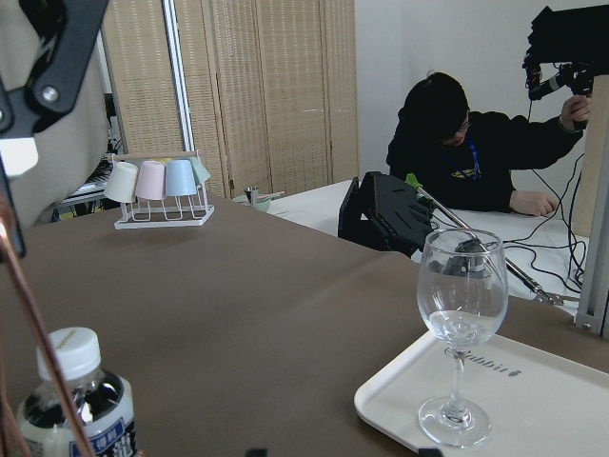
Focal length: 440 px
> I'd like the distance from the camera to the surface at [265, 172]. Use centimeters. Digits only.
226.8
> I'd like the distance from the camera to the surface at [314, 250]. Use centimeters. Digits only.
89.4
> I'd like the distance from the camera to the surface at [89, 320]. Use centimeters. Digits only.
69.1
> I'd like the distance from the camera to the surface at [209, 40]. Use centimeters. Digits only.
177.9
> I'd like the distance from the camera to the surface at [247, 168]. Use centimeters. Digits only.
210.3
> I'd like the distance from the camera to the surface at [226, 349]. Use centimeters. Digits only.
59.2
